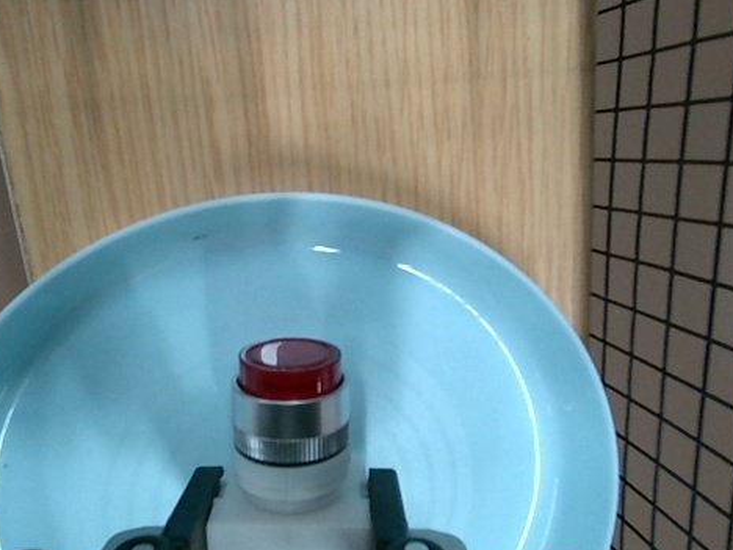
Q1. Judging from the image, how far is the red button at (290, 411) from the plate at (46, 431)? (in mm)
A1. Approx. 72 millimetres.

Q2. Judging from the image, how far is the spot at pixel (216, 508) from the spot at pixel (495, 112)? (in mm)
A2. Approx. 121 millimetres.

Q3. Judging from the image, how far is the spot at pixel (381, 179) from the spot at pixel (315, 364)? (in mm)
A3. Approx. 55 millimetres.

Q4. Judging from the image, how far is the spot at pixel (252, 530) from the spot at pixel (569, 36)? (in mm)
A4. Approx. 145 millimetres.

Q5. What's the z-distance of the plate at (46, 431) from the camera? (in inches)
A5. Approx. 5.9 inches.

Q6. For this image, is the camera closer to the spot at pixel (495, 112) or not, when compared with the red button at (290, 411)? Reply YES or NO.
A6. NO.

